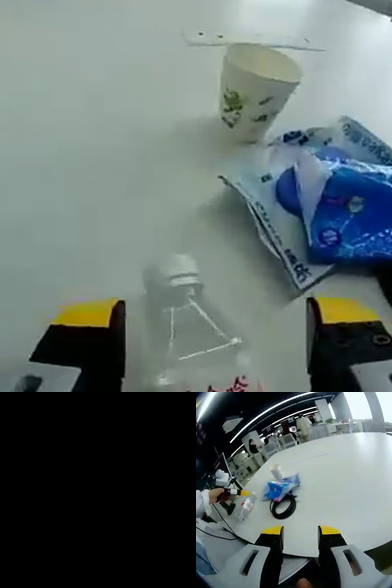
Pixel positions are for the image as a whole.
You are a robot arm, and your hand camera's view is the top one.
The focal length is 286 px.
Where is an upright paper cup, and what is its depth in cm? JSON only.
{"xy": [256, 91], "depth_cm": 22.9}
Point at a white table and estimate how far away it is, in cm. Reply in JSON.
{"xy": [58, 124], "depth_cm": 25.1}
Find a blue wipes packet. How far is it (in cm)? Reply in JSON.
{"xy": [358, 208], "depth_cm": 21.9}
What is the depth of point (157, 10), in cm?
48.2
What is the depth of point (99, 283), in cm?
17.0
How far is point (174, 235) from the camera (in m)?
0.205
